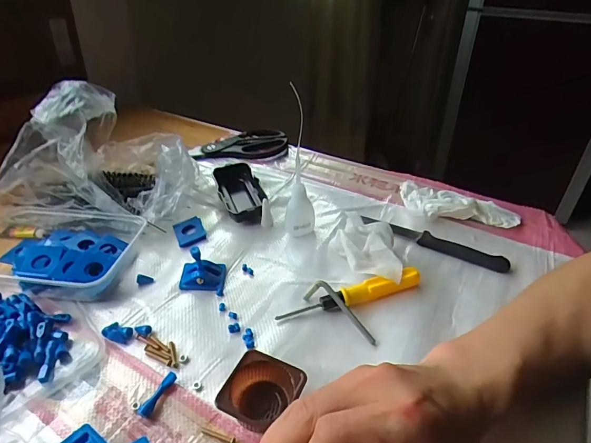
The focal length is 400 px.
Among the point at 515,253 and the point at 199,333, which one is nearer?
the point at 199,333

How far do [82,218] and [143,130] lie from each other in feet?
0.969

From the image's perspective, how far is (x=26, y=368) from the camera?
1.089ft

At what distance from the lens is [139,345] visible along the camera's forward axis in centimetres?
35.7

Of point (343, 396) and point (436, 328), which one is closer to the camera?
point (343, 396)

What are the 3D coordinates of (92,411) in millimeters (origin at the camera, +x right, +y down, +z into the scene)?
(-159, 148, 311)

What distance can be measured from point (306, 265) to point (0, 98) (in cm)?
72.9

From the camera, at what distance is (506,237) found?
18.41 inches

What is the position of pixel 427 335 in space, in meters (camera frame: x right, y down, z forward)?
(0.120, 0.104, 0.362)

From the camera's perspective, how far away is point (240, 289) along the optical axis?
40.7 centimetres

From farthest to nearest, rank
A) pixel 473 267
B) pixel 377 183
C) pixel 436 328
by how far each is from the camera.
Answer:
pixel 377 183 > pixel 473 267 > pixel 436 328

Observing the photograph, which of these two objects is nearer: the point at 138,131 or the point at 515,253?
the point at 515,253

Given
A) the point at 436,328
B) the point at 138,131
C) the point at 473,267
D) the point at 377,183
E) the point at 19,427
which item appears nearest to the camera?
the point at 19,427

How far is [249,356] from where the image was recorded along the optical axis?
317 mm

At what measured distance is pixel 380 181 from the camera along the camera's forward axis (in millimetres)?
572

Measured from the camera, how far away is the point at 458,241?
0.448 metres

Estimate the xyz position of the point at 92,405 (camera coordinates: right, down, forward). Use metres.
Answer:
(-0.161, 0.146, 0.315)

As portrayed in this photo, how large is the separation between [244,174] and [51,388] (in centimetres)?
33.5

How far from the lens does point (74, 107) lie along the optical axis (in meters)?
0.447

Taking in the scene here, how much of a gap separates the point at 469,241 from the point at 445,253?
1.34 inches

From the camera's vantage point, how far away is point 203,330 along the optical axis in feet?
1.206

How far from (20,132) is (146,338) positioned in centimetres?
30.8

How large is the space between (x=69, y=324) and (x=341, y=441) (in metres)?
0.302
